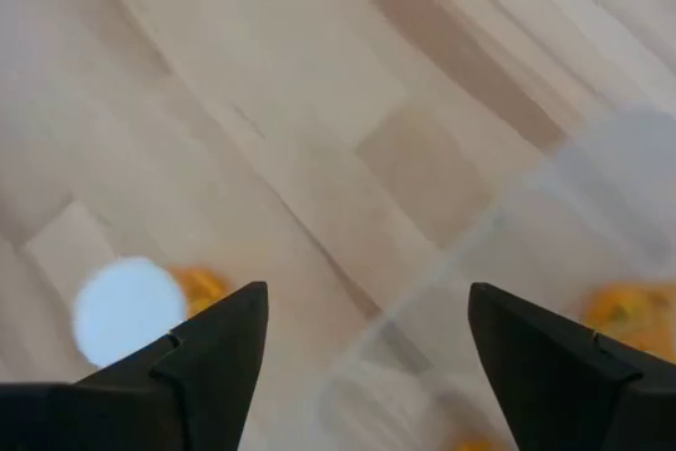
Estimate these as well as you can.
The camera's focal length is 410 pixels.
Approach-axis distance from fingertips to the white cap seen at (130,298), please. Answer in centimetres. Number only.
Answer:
5.1
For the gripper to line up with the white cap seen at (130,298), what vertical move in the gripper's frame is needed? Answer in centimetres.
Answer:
down 3.1
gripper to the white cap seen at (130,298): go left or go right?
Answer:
left
